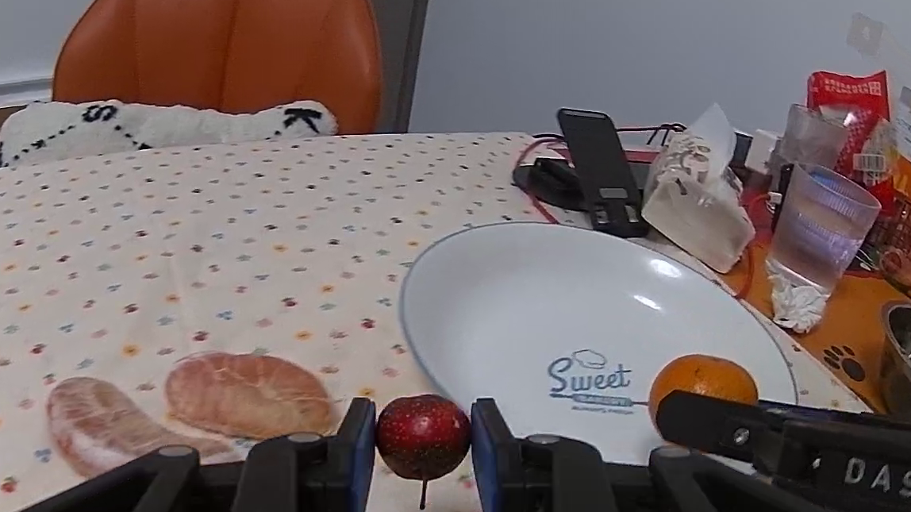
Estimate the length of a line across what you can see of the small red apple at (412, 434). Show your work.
True span ~ 2.3 cm
Edge pixels: (382, 410), (453, 468)
Span in pixels = sqrt((453 - 382)**2 + (468 - 410)**2) = 92 px
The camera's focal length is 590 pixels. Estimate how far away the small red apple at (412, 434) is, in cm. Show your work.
Depth = focal length * true span / span in pixels = 590 * 2.3 / 92 = 14.8 cm
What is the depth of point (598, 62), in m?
1.145
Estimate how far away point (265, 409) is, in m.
0.231
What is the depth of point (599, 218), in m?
0.452
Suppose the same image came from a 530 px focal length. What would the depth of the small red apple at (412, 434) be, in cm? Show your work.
Depth = focal length * true span / span in pixels = 530 * 2.3 / 92 = 13.2 cm
